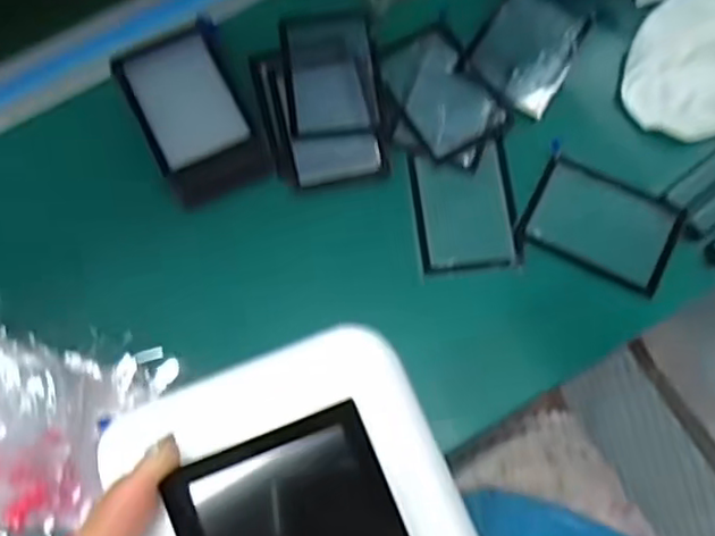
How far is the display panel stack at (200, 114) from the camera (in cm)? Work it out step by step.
Endpoints: (158, 39), (227, 192)
True size: about 9.6 cm
Size in pixels = sqrt((227 - 158)^2 + (192 - 39)^2) = 168 px
Focal length: about 730 px
Depth = focal length * true size / size in pixels = 730 * 9.6 / 168 = 41.7 cm
